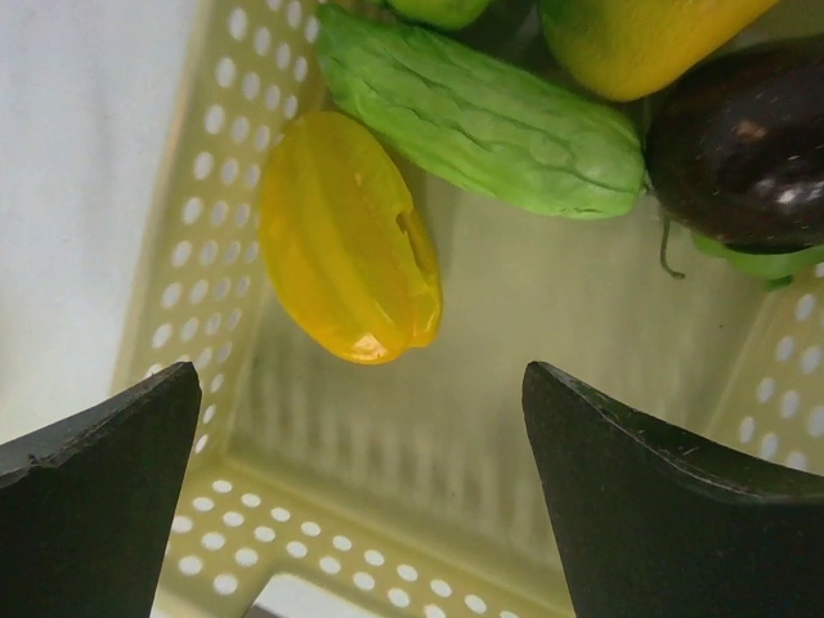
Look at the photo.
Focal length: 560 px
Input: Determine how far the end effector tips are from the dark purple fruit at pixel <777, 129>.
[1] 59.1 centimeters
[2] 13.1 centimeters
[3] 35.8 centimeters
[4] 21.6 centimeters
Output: 2
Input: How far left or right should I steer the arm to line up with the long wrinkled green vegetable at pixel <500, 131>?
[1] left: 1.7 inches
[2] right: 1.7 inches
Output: 2
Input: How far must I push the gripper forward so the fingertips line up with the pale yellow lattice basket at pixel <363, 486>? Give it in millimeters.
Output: 16 millimeters.
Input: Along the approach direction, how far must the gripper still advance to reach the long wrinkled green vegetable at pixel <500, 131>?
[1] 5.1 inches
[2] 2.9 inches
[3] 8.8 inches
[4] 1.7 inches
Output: 2
